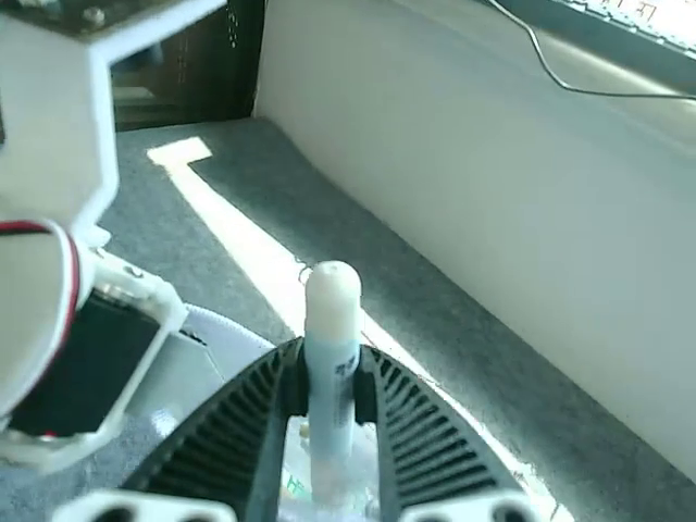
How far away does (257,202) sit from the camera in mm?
576

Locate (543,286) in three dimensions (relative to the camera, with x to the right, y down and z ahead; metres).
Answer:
(0.173, 0.024, 0.467)

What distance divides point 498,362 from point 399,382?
1.285ft

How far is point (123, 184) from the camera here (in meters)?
0.54

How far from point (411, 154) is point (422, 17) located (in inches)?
5.26

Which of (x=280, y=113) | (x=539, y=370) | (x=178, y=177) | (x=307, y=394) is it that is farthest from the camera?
(x=280, y=113)

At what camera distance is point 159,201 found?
0.54 m

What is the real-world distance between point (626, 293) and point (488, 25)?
24.2 cm

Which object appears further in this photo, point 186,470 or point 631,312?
point 631,312

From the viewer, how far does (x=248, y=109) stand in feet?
2.28

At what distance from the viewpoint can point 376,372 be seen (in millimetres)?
115

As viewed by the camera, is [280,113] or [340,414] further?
[280,113]

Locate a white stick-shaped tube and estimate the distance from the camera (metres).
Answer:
(330,326), 0.110 metres

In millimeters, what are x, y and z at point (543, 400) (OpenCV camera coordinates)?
(167, 128, 452)

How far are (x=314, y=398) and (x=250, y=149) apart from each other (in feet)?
1.93

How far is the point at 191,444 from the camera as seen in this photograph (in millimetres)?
89

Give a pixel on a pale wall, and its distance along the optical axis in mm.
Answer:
(491, 195), 468 mm

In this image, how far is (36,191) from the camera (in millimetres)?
105

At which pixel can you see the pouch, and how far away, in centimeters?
[223,342], 17.9 centimeters

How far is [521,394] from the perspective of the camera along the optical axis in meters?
0.45
